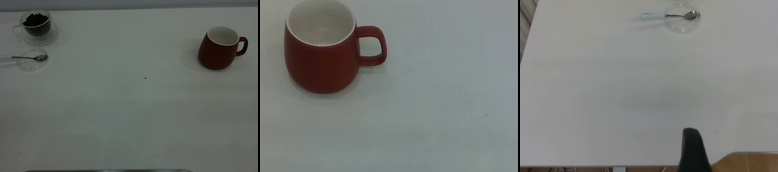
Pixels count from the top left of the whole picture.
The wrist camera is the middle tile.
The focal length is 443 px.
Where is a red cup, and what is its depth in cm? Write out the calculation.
Position in the image: (322, 47)
Edges: (302, 2), (353, 79)
Size in the image = √((353 − 302)² + (79 − 2)²) = 92 px
Physical size ≈ 10.9 cm
Distance = focal length × physical size ÷ size in the image = 443 × 10.9 ÷ 92 = 52.5 cm
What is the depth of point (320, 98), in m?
0.547
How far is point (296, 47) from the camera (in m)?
0.495
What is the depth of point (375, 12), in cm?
62.7
